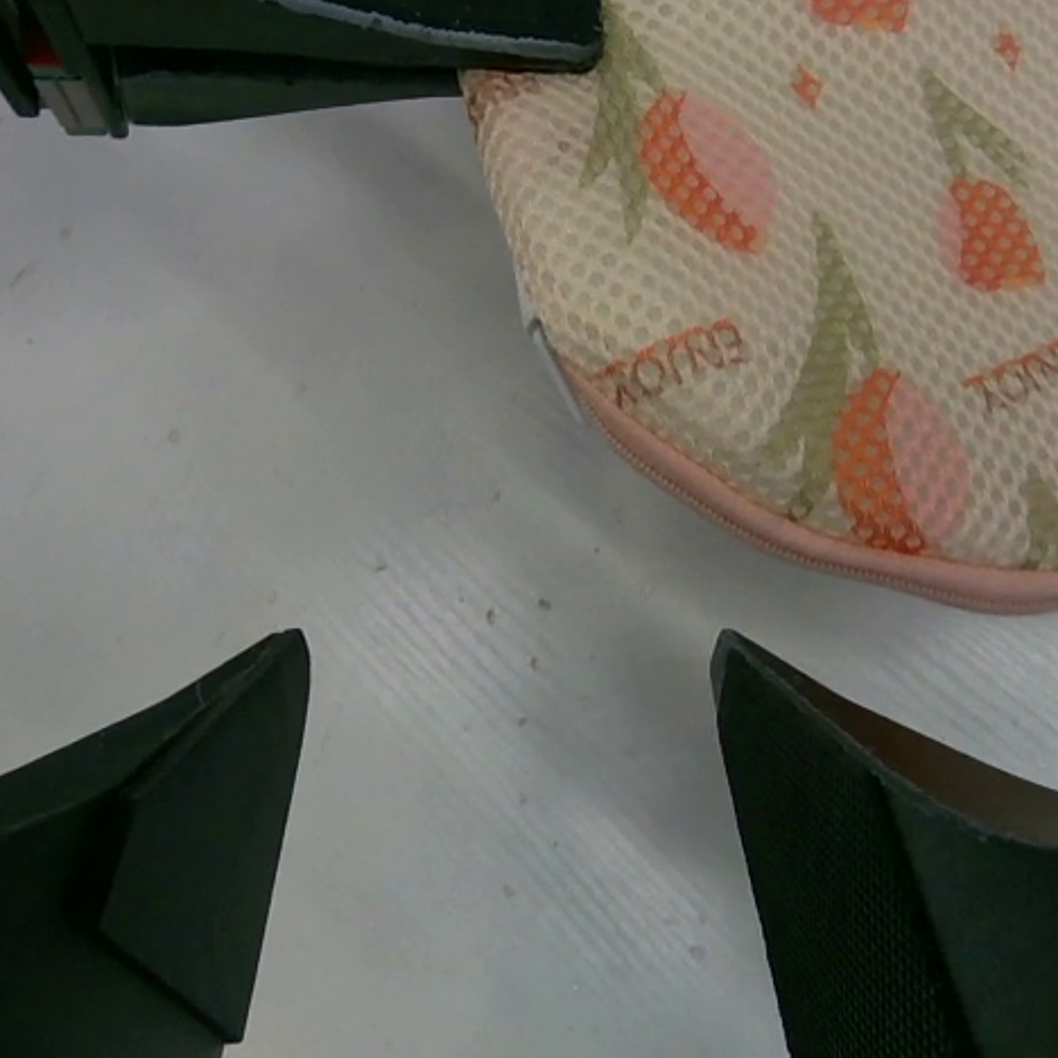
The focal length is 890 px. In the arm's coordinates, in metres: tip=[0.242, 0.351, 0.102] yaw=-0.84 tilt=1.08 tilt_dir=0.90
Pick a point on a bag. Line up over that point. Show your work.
Bag: pixel (862, 238)
Spot straight below the gripper: (610, 656)
Offset right in the picture ≈ 0.060 m
Offset up in the picture ≈ 0.063 m
Picture right, in the arm's axes = (cos(yaw), sin(yaw)) = (cos(-0.84), sin(-0.84)) = (0.667, -0.745)
Picture up, in the arm's axes = (-sin(yaw), cos(yaw)) = (0.745, 0.667)
Move = offset right * picture right + offset up * picture up = 0.060 * (0.667, -0.745) + 0.063 * (0.745, 0.667) = (0.087, -0.003) m
Target = tip + move = (0.242, 0.351) + (0.087, -0.003) = (0.329, 0.348) m
Length of the move = sqrt(0.087^2 + (-0.003)^2) = 0.087 m
Lined up before moving (within 0.02 m)? 0.087 >= 0.02, so no
